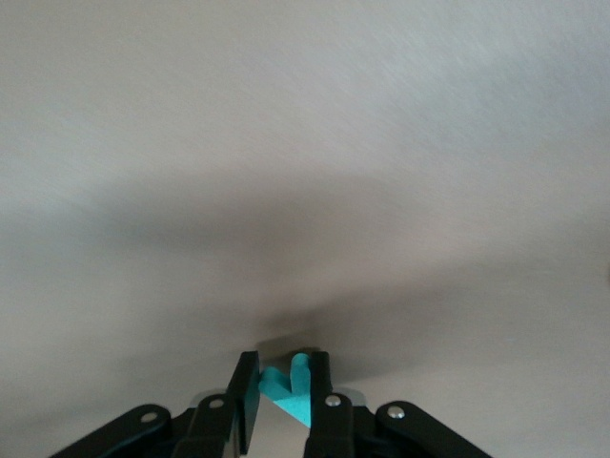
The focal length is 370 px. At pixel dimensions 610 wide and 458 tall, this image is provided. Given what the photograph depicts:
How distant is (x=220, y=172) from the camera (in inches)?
5.76

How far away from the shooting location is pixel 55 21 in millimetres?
134

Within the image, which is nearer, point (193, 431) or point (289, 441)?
point (193, 431)

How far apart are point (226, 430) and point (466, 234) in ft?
0.380

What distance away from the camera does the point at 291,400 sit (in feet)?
0.478

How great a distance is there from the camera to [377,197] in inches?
5.87

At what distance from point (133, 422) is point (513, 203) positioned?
0.514ft

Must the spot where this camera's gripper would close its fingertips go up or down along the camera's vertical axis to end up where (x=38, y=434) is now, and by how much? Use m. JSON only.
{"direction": "down", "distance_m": 0.032}

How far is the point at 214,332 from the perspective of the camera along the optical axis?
162 mm

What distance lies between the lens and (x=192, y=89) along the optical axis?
0.139 m

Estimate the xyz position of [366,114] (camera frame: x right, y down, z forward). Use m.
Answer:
(0.023, -0.045, 0.142)

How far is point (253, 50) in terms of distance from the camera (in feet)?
0.448

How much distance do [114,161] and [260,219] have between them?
6.2 cm

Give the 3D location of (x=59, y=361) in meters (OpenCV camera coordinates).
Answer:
(-0.111, 0.057, 0.164)

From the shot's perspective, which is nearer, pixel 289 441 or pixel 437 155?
pixel 437 155

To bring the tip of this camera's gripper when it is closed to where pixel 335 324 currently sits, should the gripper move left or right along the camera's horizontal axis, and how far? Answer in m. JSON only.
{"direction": "right", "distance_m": 0.023}

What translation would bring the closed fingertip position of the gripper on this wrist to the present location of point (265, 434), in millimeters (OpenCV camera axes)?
(-10, 33, 9)

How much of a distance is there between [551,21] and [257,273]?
147 mm

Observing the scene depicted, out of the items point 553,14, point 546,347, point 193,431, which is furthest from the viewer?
point 546,347

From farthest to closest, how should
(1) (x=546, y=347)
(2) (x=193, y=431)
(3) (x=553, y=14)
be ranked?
(1) (x=546, y=347)
(3) (x=553, y=14)
(2) (x=193, y=431)

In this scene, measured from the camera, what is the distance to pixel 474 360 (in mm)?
166

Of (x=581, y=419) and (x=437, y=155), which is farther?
(x=581, y=419)

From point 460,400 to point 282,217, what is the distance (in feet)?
0.389

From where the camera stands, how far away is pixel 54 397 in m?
0.168

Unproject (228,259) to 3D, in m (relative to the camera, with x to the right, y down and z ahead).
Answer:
(-0.033, 0.011, 0.154)

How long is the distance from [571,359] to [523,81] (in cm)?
12.4

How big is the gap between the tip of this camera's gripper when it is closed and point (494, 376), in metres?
0.096
